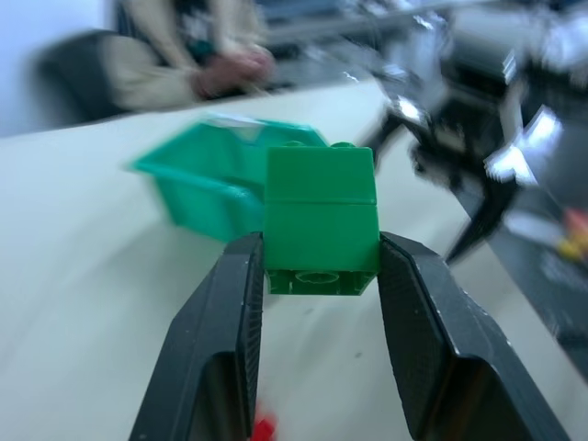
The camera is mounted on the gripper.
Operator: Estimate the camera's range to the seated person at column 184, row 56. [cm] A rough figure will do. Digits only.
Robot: 84
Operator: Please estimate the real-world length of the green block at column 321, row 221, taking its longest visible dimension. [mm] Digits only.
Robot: 46
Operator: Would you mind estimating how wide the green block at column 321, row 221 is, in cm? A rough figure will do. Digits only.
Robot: 3
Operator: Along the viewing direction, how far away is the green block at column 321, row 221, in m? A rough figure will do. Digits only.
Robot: 0.10
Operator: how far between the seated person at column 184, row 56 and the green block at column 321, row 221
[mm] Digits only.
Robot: 879
